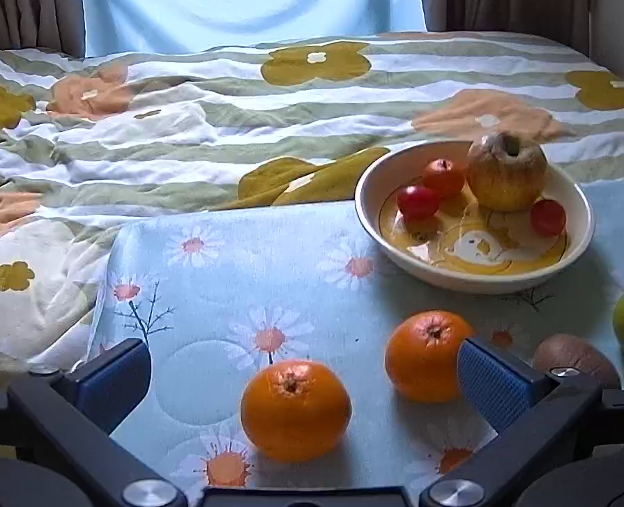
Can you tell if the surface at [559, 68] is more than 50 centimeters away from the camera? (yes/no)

Yes

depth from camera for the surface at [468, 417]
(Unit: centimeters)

29.6 centimeters

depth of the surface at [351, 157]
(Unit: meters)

0.871 meters

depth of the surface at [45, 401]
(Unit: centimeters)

8.5 centimeters

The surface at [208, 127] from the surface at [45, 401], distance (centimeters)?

98.4 centimeters

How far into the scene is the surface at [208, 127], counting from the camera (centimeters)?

101.4 centimeters

